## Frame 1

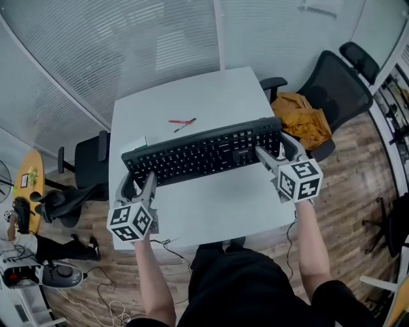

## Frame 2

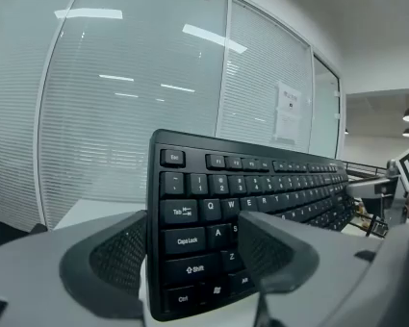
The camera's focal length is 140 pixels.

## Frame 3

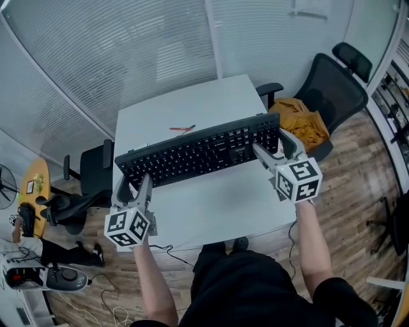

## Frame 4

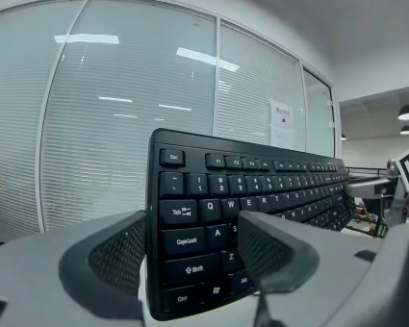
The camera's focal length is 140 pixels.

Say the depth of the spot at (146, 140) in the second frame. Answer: 75.5 cm.
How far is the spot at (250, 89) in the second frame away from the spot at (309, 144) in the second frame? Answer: 90.8 cm.
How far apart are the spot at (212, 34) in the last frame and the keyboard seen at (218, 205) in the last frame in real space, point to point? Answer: 128.8 cm.
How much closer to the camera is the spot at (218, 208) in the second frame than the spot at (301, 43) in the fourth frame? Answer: 123.3 cm.
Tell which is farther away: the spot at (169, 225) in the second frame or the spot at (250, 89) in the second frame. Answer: The spot at (250, 89) in the second frame.
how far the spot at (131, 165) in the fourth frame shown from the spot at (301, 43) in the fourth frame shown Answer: 237.3 cm.
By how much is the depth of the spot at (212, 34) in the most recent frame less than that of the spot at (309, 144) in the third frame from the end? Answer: 45.0 cm.
